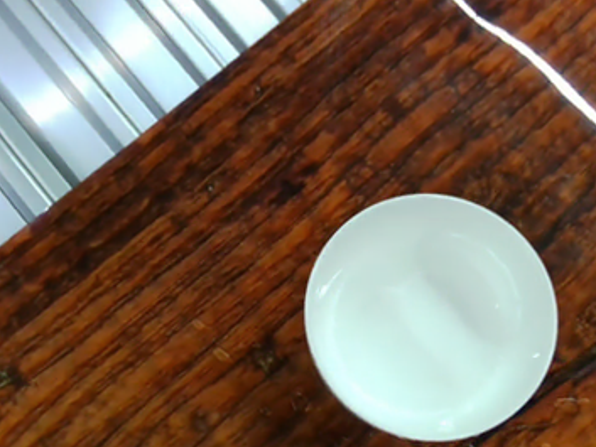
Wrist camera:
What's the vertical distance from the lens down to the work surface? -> 530mm
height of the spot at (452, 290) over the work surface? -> 21mm
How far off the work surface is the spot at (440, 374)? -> 17mm
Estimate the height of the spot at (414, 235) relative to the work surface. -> 40mm
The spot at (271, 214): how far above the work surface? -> 0mm
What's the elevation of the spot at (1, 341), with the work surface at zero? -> 0mm
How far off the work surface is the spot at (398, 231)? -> 47mm
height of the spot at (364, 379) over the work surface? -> 21mm
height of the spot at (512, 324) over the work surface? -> 36mm
